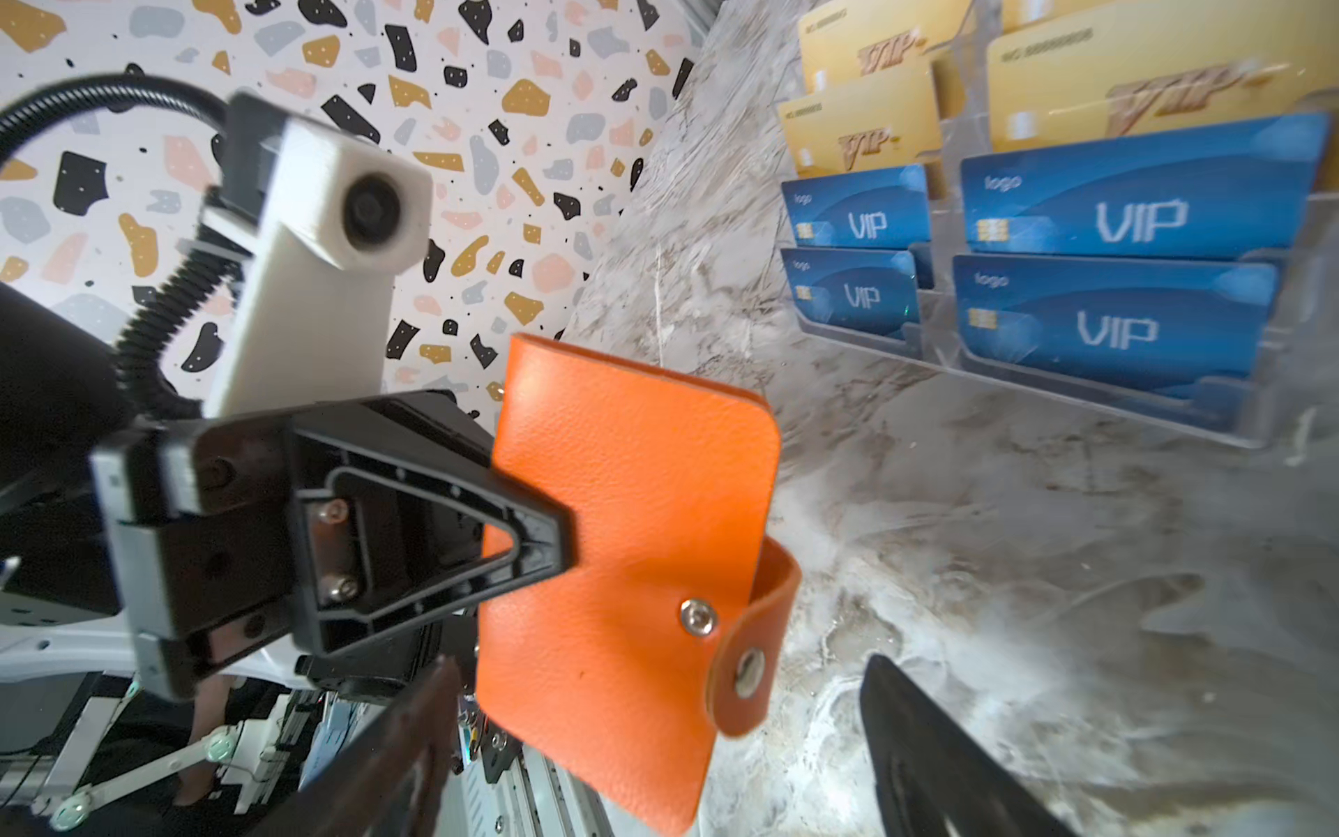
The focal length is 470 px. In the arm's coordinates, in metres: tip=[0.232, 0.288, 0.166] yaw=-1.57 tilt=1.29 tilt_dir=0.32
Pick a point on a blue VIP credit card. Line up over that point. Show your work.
Blue VIP credit card: pixel (1197, 193)
Going straight down, the gripper lands at: (725, 696)
Offset right in the picture ≈ 0.133 m
Offset up in the picture ≈ 0.106 m
Picture right, in the arm's axes = (cos(yaw), sin(yaw)) = (cos(-1.57), sin(-1.57)) = (0.001, -1.000)
Picture up, in the arm's axes = (-sin(yaw), cos(yaw)) = (1.000, 0.001)
Move = offset right × picture right + offset up × picture up = 0.133 × (0.001, -1.000) + 0.106 × (1.000, 0.001) = (0.106, -0.133) m
Target = tip + move = (0.232, 0.288) + (0.106, -0.133) = (0.338, 0.155) m
Length of the move = √(0.106² + (-0.133)²) = 0.170 m
Already lined up (within 0.02 m)? 0.170 ≥ 0.02, so no
